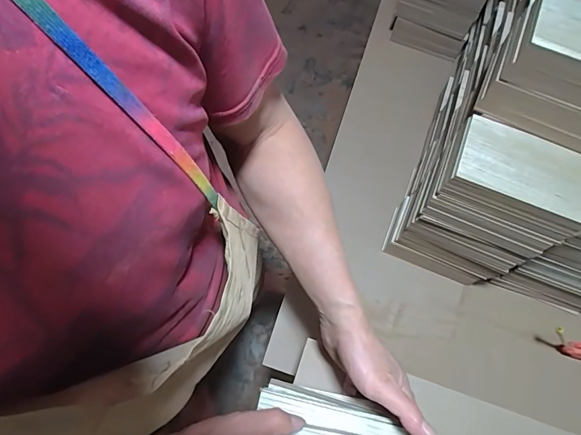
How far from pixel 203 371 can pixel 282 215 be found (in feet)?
0.553

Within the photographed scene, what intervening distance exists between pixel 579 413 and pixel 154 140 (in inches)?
31.40

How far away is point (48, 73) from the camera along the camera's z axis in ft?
0.493

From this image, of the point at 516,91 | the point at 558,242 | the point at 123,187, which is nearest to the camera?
the point at 123,187

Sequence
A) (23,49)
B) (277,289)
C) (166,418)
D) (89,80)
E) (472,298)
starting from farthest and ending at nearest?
(277,289)
(472,298)
(166,418)
(89,80)
(23,49)

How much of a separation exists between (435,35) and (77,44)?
0.903m

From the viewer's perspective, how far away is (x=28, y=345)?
0.207m

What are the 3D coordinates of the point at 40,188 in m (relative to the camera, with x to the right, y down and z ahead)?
(-0.104, -0.012, 0.163)

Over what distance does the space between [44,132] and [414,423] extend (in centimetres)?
37.4

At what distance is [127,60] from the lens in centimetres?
17.8

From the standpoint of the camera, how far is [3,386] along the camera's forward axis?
20.8 cm

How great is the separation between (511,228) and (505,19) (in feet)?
1.045

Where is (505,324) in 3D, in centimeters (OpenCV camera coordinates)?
(37.7, 18.8, 68.3)

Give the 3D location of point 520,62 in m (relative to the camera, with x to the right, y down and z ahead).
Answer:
(0.248, -0.167, 0.412)

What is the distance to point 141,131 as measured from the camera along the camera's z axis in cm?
19.5

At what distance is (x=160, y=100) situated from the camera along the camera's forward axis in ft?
0.655

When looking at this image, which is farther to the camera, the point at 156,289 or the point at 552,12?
the point at 552,12

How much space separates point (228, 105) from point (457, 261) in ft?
1.632

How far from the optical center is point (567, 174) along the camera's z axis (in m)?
0.465

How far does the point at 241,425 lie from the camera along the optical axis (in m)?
0.340

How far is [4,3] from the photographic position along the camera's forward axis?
0.432 ft

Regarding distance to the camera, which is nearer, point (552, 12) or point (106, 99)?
point (106, 99)

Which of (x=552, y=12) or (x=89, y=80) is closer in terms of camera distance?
(x=89, y=80)
